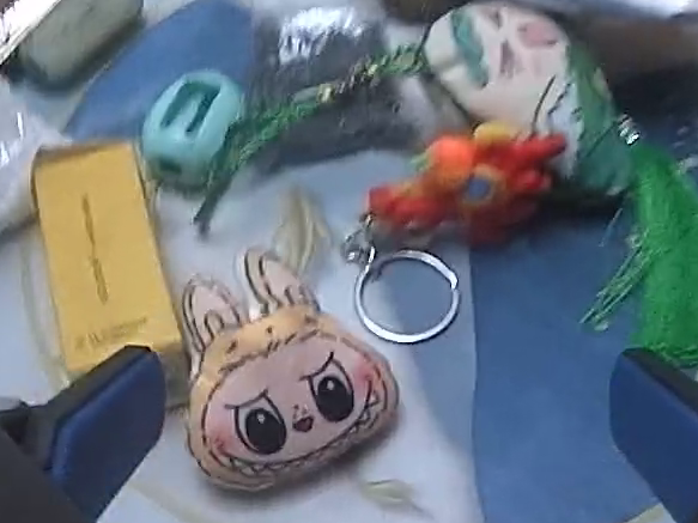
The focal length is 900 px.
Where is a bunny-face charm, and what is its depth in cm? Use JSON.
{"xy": [289, 393], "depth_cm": 20.6}
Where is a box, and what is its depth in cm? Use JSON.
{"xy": [89, 193], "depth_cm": 23.9}
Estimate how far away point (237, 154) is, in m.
0.275
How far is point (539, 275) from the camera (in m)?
0.261
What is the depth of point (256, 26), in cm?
33.4
